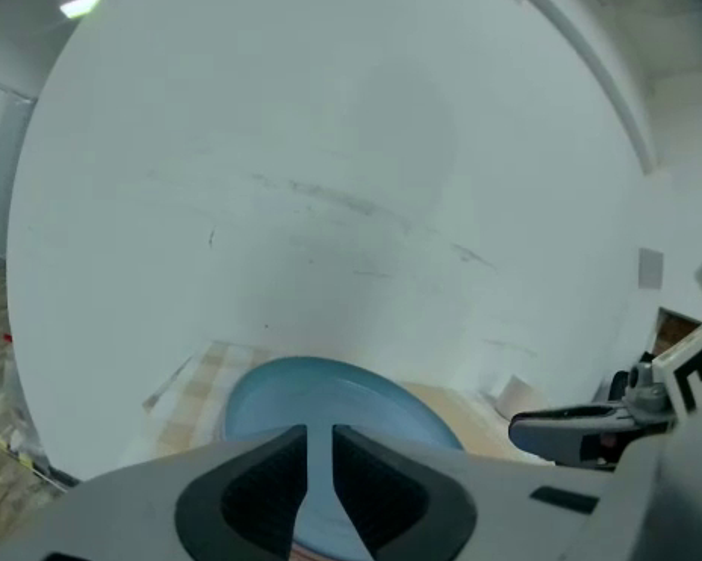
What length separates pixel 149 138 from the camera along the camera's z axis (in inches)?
10.35

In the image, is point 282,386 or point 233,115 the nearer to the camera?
point 282,386

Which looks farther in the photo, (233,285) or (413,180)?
(413,180)

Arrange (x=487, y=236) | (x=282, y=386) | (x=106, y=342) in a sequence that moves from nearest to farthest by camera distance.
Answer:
(x=282, y=386)
(x=106, y=342)
(x=487, y=236)

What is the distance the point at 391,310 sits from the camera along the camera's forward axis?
416 mm

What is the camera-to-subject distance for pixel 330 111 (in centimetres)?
33.9

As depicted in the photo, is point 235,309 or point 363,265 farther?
point 363,265

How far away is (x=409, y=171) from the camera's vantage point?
38.9 cm

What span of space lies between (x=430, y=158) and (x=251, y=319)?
42.3cm

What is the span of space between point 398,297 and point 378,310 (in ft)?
0.145

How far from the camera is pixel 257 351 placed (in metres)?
0.350

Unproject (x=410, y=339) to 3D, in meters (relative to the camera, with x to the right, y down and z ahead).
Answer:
(0.119, 0.113, 0.436)

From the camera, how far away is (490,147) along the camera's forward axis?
1.402ft

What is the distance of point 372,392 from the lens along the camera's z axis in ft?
0.891

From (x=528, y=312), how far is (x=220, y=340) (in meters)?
0.714

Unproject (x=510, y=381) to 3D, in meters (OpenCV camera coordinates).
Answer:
(0.370, 0.213, 0.443)

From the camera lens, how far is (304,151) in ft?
1.115

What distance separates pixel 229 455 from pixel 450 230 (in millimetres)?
462

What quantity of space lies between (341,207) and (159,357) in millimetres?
414

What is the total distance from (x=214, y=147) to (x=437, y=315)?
1.618ft

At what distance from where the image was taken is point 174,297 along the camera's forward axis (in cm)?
30.7

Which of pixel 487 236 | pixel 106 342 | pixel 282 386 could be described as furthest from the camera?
pixel 487 236

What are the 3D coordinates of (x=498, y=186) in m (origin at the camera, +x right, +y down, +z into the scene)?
(0.312, -0.203, 0.445)
